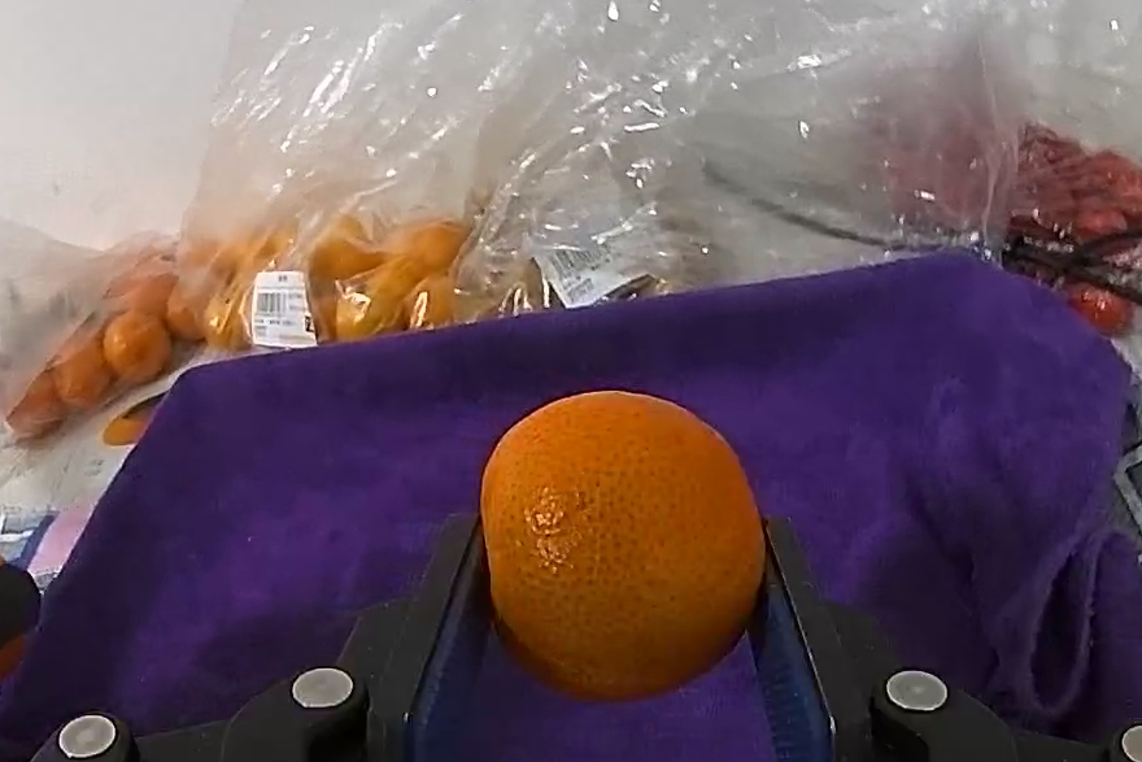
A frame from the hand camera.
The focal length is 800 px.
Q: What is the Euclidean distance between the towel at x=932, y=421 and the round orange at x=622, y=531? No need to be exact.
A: About 16 centimetres.
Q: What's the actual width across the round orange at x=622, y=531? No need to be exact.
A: About 4 centimetres.
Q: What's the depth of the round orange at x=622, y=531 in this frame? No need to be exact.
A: About 10 centimetres.
